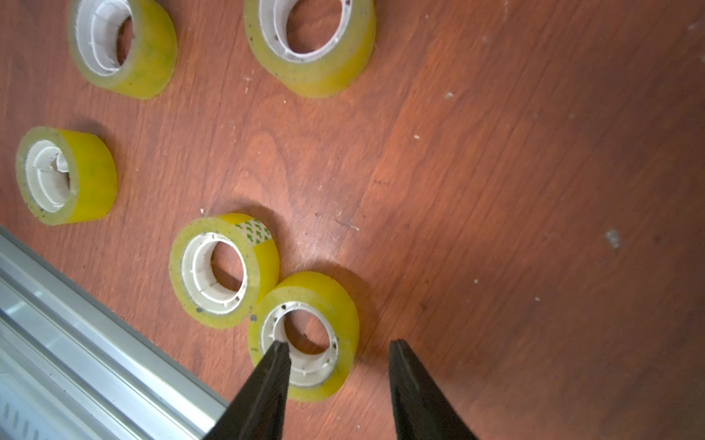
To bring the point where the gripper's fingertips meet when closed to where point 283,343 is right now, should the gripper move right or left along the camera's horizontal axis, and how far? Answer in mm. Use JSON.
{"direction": "left", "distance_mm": 23}

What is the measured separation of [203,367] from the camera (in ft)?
0.457

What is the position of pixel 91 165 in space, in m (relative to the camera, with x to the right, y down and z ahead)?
(-0.132, -0.025, 0.129)

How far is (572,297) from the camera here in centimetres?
9.2

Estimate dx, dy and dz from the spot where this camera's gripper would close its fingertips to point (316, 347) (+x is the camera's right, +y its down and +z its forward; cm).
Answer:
(-1.4, 0.8, 2.4)

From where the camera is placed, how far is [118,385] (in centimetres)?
15.6

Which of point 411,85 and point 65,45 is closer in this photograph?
point 411,85

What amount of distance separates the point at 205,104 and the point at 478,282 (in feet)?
0.475

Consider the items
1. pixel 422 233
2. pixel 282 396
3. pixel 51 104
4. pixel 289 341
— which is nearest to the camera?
pixel 282 396

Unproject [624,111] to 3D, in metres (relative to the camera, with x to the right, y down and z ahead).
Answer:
(0.094, -0.033, 0.082)

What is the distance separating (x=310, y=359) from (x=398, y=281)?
0.175 feet

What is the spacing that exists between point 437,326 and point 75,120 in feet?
0.723

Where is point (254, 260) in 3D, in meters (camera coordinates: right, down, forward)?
(-0.037, 0.017, 0.102)

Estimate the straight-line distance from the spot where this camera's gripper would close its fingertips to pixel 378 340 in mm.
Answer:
23

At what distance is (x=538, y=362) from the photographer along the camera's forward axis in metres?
0.097

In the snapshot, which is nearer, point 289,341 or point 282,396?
point 282,396

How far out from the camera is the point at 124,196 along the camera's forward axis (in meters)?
0.140

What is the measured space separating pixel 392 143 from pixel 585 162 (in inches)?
2.65

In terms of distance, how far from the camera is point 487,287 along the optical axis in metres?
0.098

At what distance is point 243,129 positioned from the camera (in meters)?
0.117

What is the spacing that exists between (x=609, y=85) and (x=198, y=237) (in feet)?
0.538

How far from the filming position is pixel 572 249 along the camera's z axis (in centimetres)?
9.0

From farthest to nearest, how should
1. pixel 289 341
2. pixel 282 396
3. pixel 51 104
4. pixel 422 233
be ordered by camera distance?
1. pixel 51 104
2. pixel 289 341
3. pixel 422 233
4. pixel 282 396

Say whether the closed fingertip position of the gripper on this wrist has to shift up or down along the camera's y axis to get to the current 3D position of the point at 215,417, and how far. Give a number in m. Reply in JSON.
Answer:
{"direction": "down", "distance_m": 0.057}

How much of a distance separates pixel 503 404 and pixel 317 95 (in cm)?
14.3

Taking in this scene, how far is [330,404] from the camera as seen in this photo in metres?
0.122

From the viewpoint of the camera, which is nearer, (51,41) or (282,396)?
(282,396)
